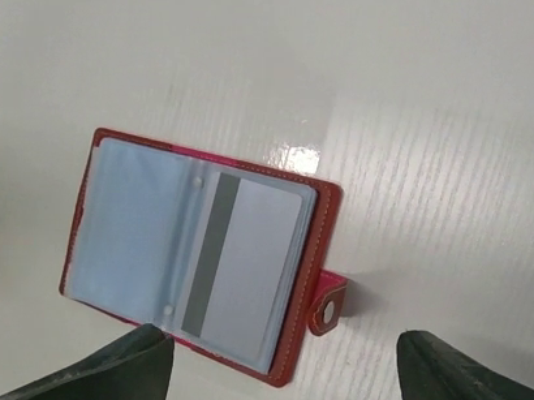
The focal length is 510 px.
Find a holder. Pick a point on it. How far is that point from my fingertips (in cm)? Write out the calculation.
Where the fingertips would meet: pixel (282, 336), depth ≈ 14.9 cm
Holder: pixel (203, 257), depth ≈ 26.7 cm
Ahead = object depth - fingertip depth = 26.7 - 14.9 = 11.8 cm
Right of the fingertips ≈ -4.3 cm
Down from the fingertips ≈ -2.6 cm
Distance = √(ahead² + right² + down²) = √(11.8² + (-4.3)² + (-2.6)²) = 12.8 cm
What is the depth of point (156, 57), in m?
0.29
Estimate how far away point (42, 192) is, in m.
0.33
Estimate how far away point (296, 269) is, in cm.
24.6
